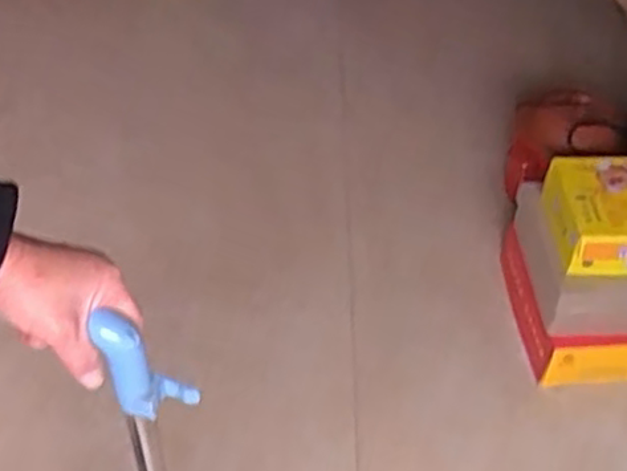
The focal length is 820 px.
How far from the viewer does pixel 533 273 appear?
139.5cm

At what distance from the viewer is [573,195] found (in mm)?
1331

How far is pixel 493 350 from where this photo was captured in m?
1.470

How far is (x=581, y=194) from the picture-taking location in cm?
132.8

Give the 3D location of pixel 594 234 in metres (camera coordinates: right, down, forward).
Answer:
(0.431, -0.001, 1.254)

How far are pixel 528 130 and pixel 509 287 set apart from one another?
0.305 meters

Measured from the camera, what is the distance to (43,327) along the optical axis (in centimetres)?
46.2

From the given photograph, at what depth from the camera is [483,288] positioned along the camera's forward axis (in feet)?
5.348

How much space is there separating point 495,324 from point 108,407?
719mm

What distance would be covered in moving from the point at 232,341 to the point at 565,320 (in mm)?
590

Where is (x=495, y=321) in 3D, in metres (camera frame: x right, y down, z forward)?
(0.343, 0.163, 1.533)

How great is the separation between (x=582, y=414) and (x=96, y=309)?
1.097 meters

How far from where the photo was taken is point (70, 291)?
18.47 inches

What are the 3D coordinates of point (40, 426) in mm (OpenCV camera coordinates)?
(-427, 300, 1270)

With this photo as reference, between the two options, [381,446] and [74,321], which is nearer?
[74,321]

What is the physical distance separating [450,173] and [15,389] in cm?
101.2

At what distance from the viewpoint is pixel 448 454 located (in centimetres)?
135.1

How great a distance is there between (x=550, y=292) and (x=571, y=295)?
5.4 cm

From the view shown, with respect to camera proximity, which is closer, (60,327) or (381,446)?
(60,327)

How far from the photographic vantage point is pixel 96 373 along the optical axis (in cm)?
49.2
